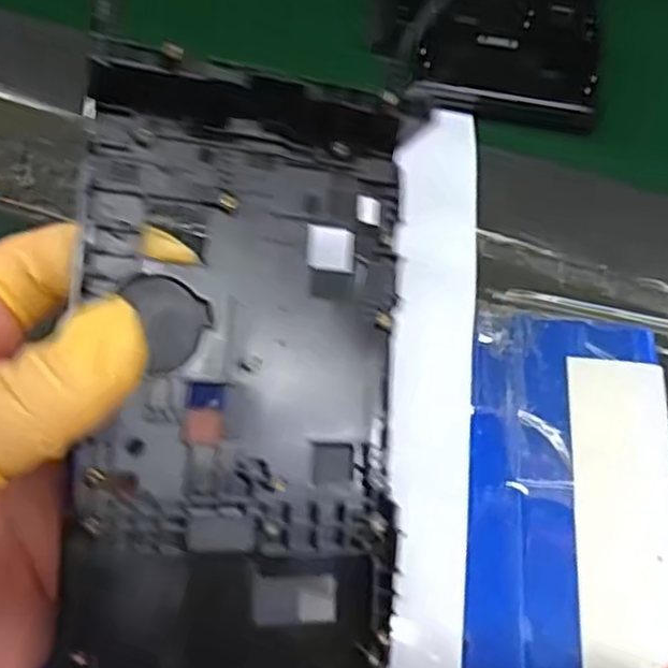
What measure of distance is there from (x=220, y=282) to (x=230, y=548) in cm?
6.0

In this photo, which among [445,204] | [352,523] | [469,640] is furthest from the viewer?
[445,204]

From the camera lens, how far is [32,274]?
160 millimetres

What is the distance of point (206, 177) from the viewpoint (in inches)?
6.78

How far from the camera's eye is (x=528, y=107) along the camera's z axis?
0.307m

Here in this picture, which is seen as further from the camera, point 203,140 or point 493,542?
point 493,542

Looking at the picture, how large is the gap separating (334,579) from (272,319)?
0.205 ft

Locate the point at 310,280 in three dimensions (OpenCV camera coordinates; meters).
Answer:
(-0.006, -0.013, 0.180)

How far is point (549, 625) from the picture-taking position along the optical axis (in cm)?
20.2

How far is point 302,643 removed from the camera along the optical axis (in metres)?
0.170

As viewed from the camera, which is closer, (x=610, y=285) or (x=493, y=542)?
(x=493, y=542)

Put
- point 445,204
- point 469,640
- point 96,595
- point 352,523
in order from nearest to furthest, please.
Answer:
point 96,595 → point 352,523 → point 469,640 → point 445,204

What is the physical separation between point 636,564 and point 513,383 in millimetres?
62

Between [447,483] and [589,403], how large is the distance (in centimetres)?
5.4

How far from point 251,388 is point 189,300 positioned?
24 millimetres

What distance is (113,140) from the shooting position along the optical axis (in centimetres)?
16.5

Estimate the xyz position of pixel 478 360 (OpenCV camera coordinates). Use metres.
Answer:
(0.045, 0.008, 0.237)

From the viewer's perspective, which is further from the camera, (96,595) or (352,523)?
(352,523)

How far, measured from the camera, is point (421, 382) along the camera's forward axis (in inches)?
8.84

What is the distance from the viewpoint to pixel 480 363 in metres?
0.236

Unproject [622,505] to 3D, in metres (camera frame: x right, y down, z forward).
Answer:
(0.084, 0.050, 0.220)

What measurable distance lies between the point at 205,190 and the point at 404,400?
87 mm

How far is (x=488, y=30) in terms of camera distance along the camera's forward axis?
31.4 cm
